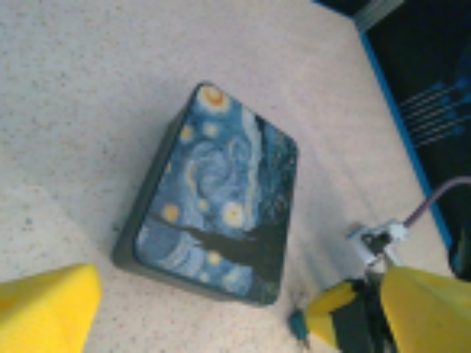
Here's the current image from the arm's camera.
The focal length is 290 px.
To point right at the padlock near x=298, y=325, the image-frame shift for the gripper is down.
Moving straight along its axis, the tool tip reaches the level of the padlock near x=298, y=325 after 14.1 centimeters.
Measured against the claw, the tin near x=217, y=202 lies left.
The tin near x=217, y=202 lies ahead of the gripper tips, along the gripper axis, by 12.9 centimeters.
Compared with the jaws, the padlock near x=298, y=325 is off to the right.
